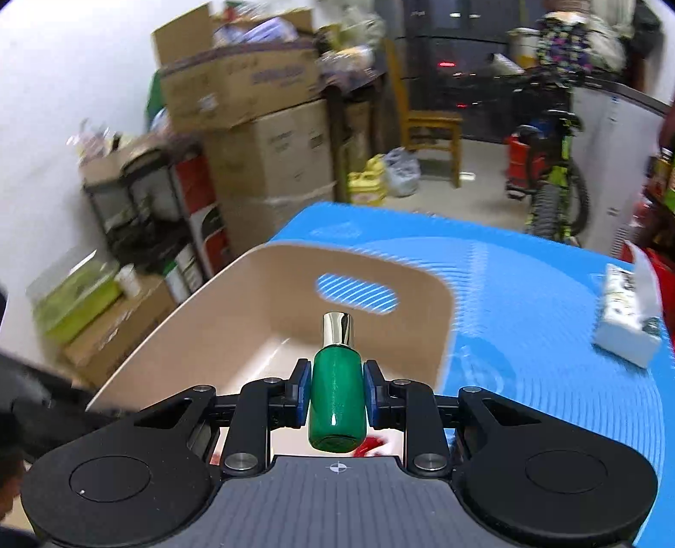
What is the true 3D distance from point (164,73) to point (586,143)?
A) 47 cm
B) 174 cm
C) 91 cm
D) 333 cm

B

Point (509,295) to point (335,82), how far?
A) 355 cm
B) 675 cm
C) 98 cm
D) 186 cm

C

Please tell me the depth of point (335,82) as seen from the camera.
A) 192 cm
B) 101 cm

B

